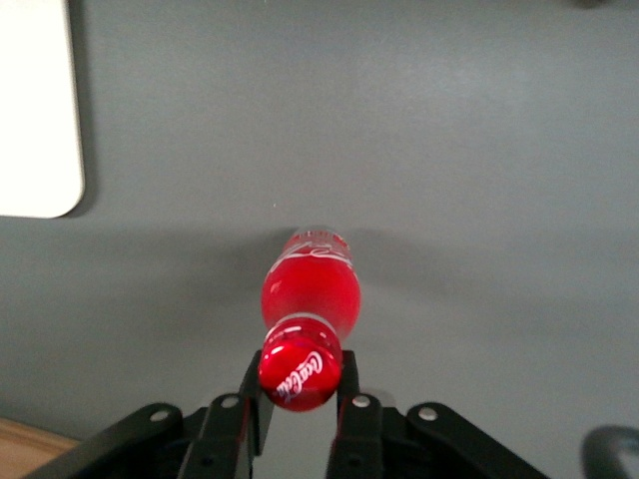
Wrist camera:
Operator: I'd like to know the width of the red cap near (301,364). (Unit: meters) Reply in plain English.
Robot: The estimated width of the red cap near (301,364) is 0.026m.
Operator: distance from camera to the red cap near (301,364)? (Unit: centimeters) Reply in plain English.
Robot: In this image, the depth of the red cap near (301,364) is roughly 12.2cm.
